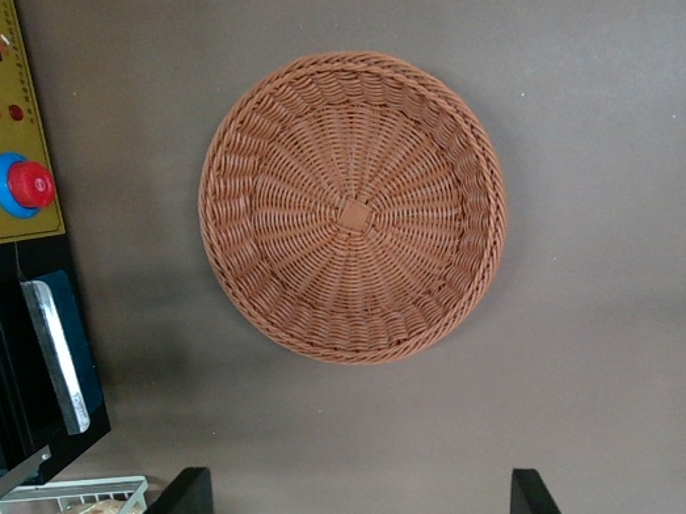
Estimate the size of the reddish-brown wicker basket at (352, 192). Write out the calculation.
Real span ~ 29.0 cm
Edges: (352, 53), (352, 362)
Span in pixels = 362 - 53 = 309 px
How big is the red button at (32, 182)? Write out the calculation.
Real span ~ 4.3 cm
Edges: (32, 161), (32, 207)
Span in pixels = 207 - 161 = 46 px
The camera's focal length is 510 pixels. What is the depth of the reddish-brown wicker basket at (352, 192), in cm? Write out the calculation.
Depth = focal length * real span / span in pixels = 510 * 29.0 / 309 = 47.9 cm
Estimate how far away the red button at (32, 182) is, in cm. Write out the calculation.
Depth = focal length * real span / span in pixels = 510 * 4.3 / 46 = 47.7 cm
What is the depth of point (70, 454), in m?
0.52
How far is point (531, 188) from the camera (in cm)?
52.2
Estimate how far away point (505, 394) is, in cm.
59.1
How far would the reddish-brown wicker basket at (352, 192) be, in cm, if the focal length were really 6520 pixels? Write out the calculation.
Depth = focal length * real span / span in pixels = 6520 * 29.0 / 309 = 611.9 cm
